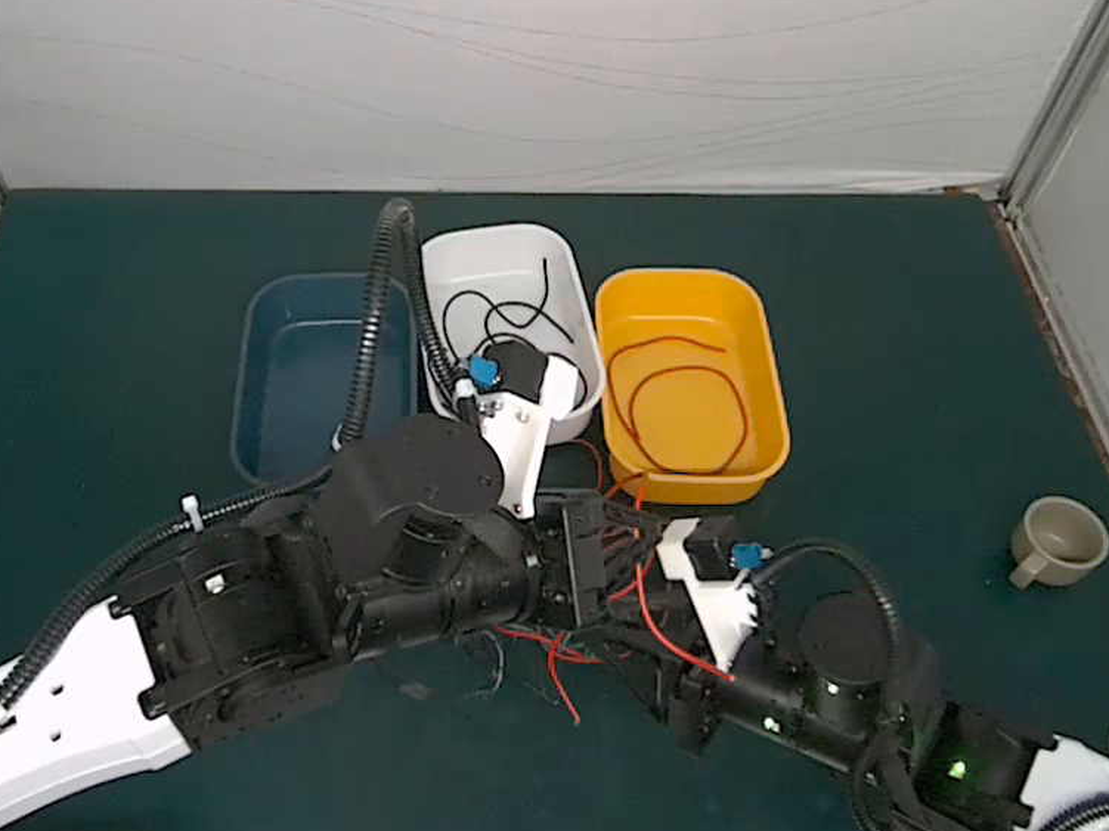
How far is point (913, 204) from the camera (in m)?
1.262
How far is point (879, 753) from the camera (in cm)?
60.3
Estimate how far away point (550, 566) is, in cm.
54.6
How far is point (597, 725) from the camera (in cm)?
85.9
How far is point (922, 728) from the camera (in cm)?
61.0
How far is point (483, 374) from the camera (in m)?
0.571
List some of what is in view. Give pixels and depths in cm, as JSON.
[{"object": "red cable in yellow bin", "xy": [628, 408], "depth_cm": 105.0}, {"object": "beige mug", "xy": [1056, 540], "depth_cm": 95.5}]
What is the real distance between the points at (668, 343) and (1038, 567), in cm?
38.1
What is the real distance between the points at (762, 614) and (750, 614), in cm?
1.0
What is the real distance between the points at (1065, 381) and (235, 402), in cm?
81.8
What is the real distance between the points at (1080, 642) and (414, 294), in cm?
71.0
